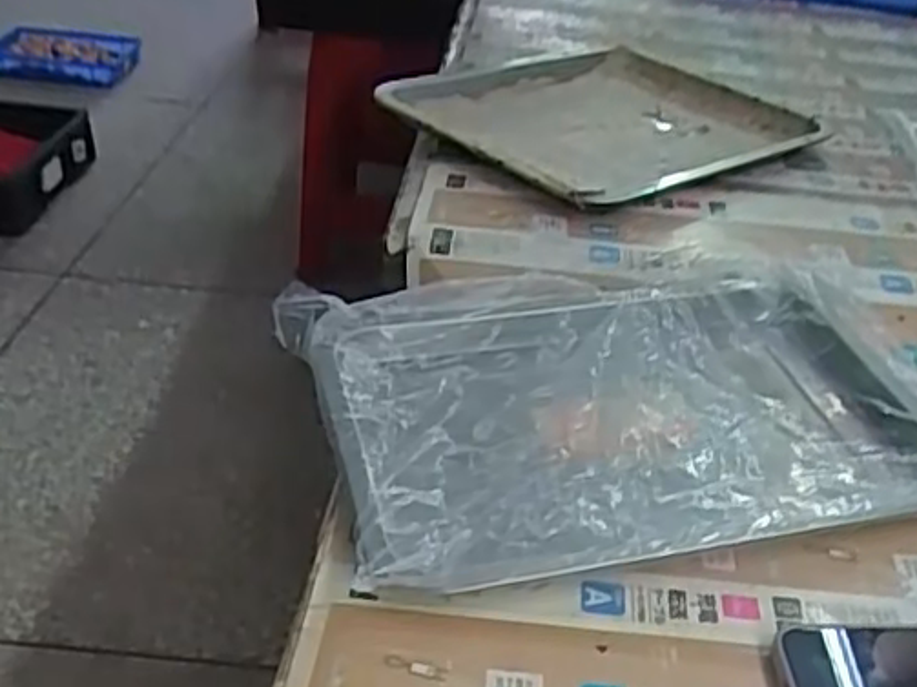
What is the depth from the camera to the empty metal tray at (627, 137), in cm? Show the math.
Edges: (375, 91), (826, 137)
Real size parallel to the image plane ~ 36.2 cm
Size in the image = sqrt((826 - 375)**2 + (137 - 91)**2) = 453 px
Focal length ~ 1030 px
Depth = focal length * real size / size in the image = 1030 * 36.2 / 453 = 82.3 cm
